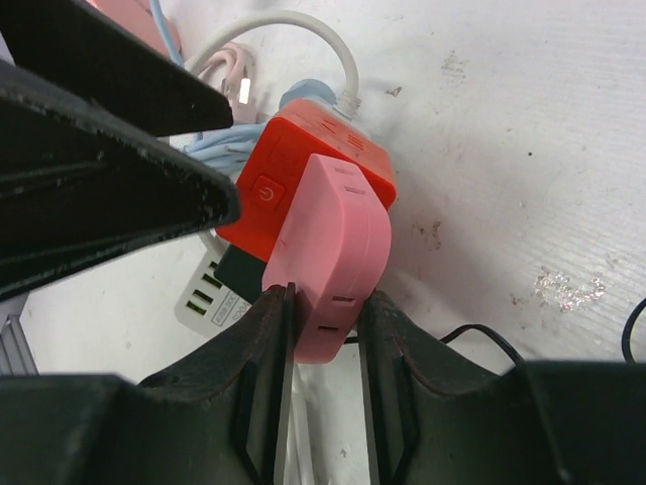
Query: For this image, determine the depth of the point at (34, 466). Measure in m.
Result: 0.030 m.
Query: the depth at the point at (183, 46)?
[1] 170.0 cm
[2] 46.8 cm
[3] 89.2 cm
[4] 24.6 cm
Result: [2]
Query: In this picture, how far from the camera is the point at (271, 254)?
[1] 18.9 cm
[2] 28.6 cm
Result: [1]
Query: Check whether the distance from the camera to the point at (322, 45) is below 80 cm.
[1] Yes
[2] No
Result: [1]
